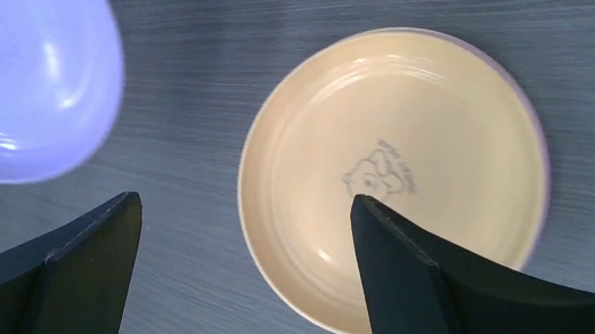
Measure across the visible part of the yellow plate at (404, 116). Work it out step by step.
Real size ≈ 19.9 cm
Edges: (248, 241), (531, 106)
Size in the image = √((531 − 248)² + (241 − 106)²) = 314 px
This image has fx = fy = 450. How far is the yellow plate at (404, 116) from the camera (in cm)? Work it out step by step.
Distance = focal length × real size ÷ size in the image = 450 × 19.9 ÷ 314 = 28.5 cm
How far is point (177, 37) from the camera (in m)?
0.464
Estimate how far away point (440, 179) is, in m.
0.288
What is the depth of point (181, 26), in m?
0.462
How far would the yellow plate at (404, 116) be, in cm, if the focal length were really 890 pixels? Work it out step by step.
Distance = focal length × real size ÷ size in the image = 890 × 19.9 ÷ 314 = 56.4 cm
